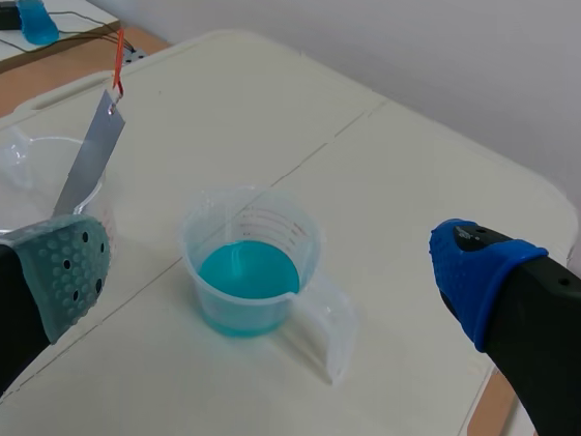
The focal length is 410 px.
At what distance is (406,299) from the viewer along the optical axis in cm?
34.7

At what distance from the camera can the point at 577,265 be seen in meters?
0.649

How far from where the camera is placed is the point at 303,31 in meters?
0.716

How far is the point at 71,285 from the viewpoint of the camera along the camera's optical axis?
98mm

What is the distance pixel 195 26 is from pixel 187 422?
831mm

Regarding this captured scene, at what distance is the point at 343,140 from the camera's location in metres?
0.476

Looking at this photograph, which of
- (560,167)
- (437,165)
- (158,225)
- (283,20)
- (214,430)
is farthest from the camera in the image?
(283,20)

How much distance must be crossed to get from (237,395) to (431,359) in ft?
0.497

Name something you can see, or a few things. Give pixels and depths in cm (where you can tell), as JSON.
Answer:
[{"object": "plate", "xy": [89, 153], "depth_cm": 29.6}, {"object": "blue beaker", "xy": [248, 272]}]

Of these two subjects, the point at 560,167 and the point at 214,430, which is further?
the point at 560,167

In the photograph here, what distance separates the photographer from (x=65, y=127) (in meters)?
0.437

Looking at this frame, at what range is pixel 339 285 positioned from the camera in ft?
1.148

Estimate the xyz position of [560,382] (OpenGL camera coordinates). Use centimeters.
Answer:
(5.0, -3.0, -7.1)

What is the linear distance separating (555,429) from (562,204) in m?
0.454

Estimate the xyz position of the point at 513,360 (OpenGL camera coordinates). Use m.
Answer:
(0.048, -0.031, -0.084)

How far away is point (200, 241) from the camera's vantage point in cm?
30.1

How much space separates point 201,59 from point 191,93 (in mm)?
78

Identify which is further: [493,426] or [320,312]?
[493,426]
